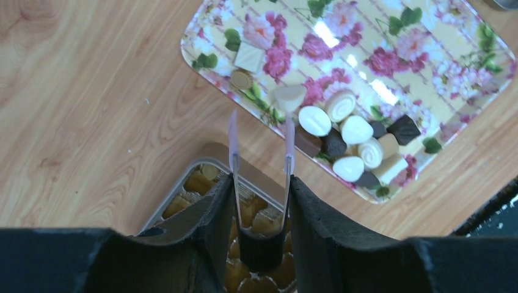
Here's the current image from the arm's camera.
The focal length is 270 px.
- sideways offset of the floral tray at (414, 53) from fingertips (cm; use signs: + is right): 16.0
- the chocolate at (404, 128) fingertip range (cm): 21.4
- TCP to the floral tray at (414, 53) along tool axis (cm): 17.3
